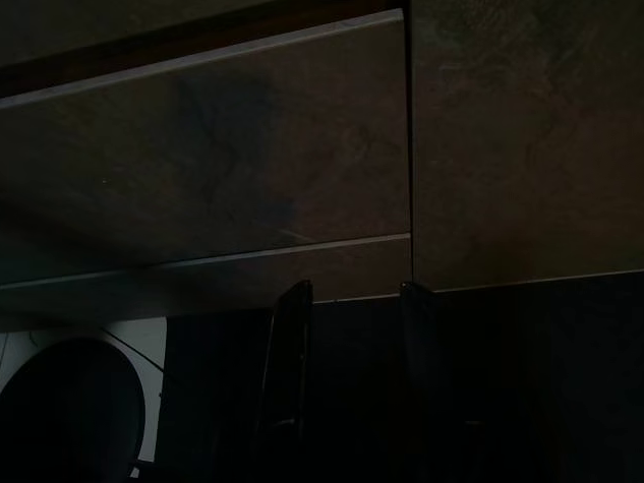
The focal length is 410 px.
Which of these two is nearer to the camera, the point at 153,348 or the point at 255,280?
the point at 255,280

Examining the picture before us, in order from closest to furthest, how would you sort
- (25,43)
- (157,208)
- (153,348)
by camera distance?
(25,43) → (157,208) → (153,348)

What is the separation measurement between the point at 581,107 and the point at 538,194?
12.2 cm

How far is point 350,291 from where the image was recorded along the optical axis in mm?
632

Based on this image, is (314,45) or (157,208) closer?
(314,45)

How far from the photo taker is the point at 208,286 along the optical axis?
56.7 cm

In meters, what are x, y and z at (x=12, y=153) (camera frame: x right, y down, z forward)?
(-0.203, -0.058, 0.268)

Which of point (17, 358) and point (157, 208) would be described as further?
point (17, 358)

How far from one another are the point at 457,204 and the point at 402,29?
0.211 metres

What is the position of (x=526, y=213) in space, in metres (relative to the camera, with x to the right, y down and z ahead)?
(0.203, -0.028, 0.406)

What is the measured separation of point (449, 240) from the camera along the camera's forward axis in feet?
1.496

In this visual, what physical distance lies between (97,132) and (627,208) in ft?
1.565

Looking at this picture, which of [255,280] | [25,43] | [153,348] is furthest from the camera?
[153,348]

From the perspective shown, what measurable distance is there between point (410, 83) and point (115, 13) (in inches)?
6.05

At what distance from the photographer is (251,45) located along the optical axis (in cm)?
20.4

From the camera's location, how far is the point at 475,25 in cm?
20.0

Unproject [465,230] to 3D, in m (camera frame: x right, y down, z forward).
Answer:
(0.153, -0.012, 0.436)

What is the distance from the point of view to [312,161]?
302 millimetres

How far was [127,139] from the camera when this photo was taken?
0.264 metres

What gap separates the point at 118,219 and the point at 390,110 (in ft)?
0.854

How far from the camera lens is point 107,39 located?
0.194m

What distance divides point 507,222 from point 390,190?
15.5 cm

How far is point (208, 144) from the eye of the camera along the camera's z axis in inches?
10.86
